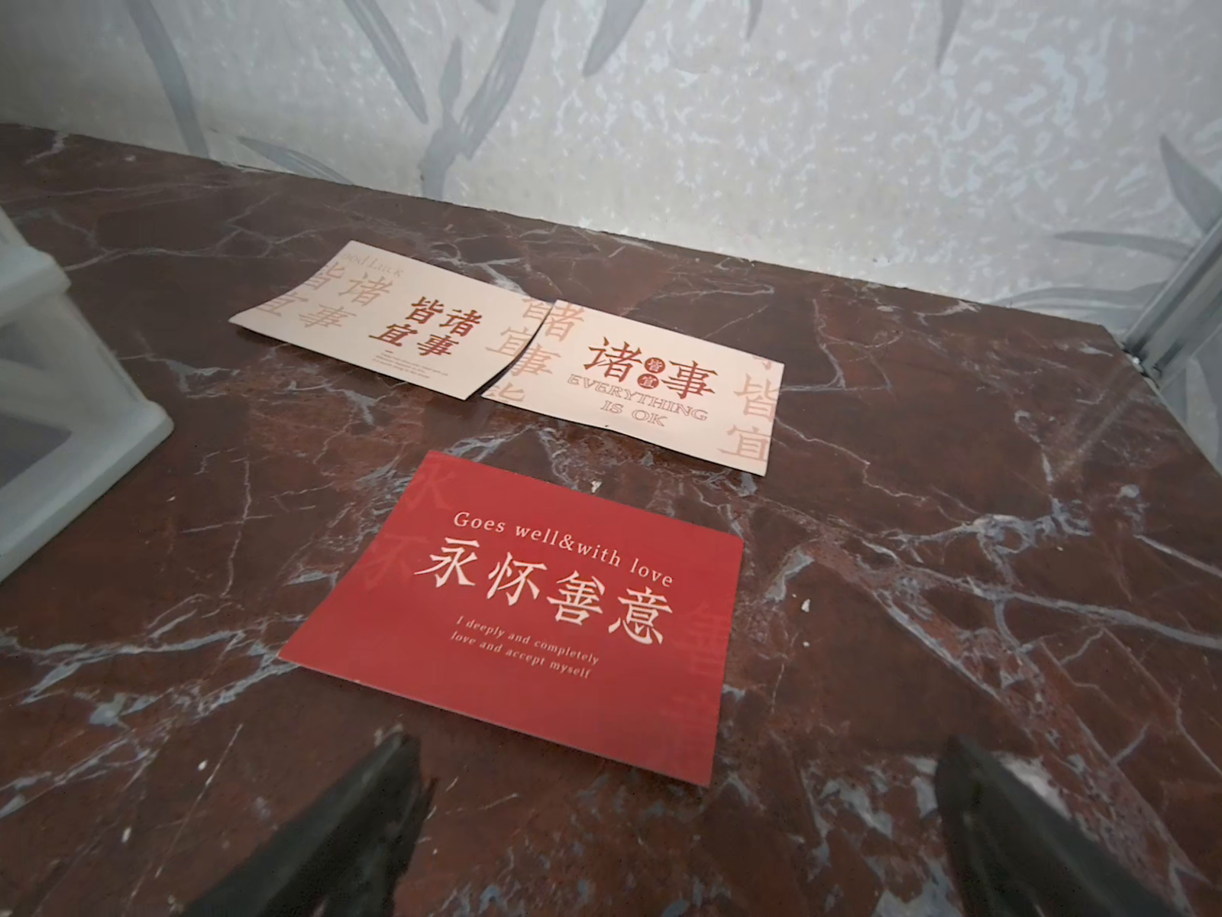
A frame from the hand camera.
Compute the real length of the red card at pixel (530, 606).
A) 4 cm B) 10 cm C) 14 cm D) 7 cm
C)

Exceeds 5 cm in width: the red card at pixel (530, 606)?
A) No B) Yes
B)

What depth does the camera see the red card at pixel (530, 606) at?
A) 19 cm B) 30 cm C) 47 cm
A)

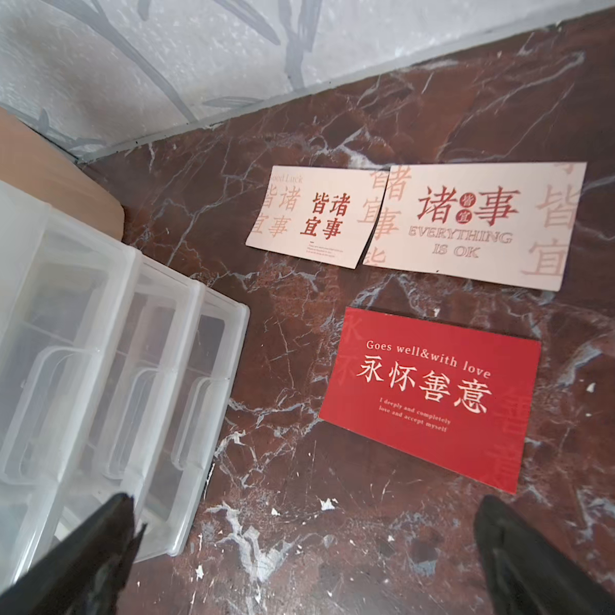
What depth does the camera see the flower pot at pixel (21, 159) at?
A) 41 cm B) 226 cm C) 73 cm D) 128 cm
A)

